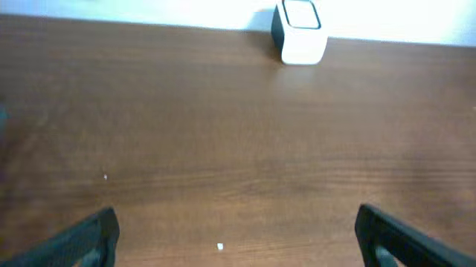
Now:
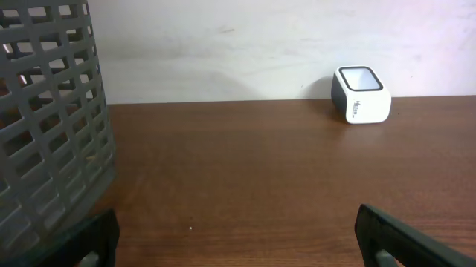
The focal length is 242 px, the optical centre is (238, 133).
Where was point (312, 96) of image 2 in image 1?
[251, 28]
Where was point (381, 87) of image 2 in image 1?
[319, 26]
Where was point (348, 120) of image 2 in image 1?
[283, 60]
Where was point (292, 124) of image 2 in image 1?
[227, 60]
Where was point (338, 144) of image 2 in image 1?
[270, 85]
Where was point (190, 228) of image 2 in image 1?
[105, 176]
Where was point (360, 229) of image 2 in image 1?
on the gripper
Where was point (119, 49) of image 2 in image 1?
out of view
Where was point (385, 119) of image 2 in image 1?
[319, 61]
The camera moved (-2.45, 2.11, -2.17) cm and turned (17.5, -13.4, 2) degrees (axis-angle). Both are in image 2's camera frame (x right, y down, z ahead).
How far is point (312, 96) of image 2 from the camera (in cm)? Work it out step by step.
Match in image 1: (251, 28)
Lens distortion: small
Corrected for the turn = (251, 28) rotated by (-17.5, 13.4, -2) degrees = (304, 104)
Disparity in x = 304 - 312 = -8 px, too small to triangulate
Estimated depth ~ 61.8 cm
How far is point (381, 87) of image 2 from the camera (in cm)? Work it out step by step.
Match in image 1: (319, 26)
Lens distortion: small
Corrected for the turn = (319, 26) rotated by (-17.5, 13.4, -2) degrees = (375, 96)
Disparity in y = 96 - 87 = 9 px, too small to triangulate
Estimated depth ~ 49.1 cm
